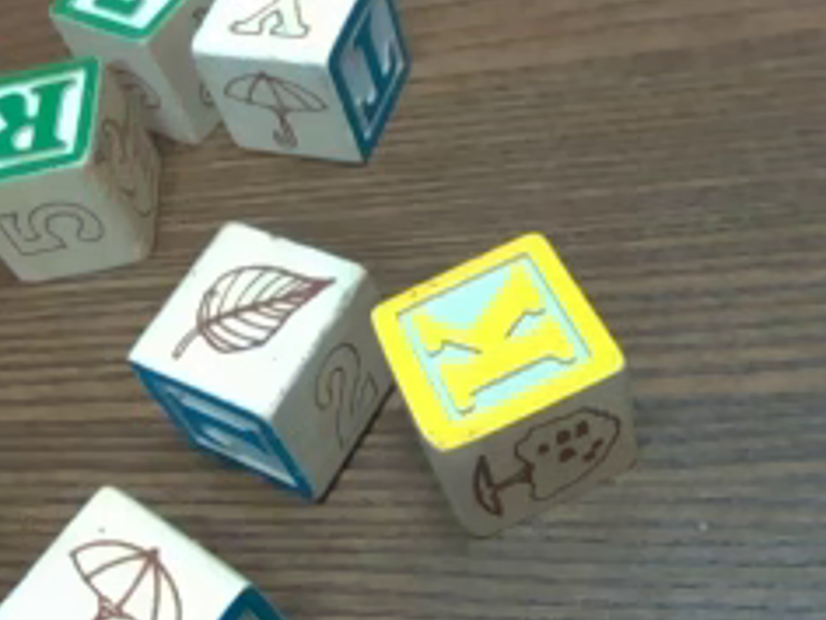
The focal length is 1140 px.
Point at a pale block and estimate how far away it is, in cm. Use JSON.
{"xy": [260, 369], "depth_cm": 17.4}
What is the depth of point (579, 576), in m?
0.177
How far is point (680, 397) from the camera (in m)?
0.190
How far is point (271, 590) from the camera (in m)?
0.188
